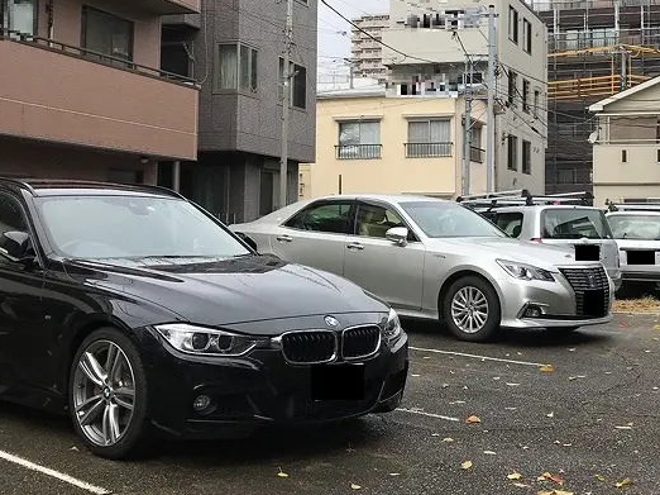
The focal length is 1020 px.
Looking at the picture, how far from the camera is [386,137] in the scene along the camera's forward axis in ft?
128

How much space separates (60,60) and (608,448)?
1291 centimetres

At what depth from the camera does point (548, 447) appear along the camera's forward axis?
591 centimetres

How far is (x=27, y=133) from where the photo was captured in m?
16.1

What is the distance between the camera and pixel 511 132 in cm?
4431

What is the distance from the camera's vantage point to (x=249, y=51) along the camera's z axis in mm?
23298

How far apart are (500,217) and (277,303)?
29.9 feet

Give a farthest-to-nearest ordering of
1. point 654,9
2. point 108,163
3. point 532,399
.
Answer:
point 654,9 > point 108,163 > point 532,399

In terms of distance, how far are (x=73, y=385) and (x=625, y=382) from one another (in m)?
4.33

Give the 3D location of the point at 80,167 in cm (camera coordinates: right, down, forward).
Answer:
(-459, -150, 1938)

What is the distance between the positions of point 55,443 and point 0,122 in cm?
1060

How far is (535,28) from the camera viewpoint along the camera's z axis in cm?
4747

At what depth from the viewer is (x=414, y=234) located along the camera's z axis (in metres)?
10.5

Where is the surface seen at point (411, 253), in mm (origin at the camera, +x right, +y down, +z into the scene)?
(838, 61, 10430)

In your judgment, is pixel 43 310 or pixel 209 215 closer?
pixel 43 310

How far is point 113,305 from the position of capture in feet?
18.1

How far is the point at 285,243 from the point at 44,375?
18.8ft

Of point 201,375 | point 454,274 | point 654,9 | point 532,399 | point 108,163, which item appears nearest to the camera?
point 201,375

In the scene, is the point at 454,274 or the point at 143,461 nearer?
the point at 143,461

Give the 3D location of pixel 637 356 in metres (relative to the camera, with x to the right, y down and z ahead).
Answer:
(2.88, 1.02, 9.43)

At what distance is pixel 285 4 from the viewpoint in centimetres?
2468

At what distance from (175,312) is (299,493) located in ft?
3.65

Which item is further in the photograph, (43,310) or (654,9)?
(654,9)
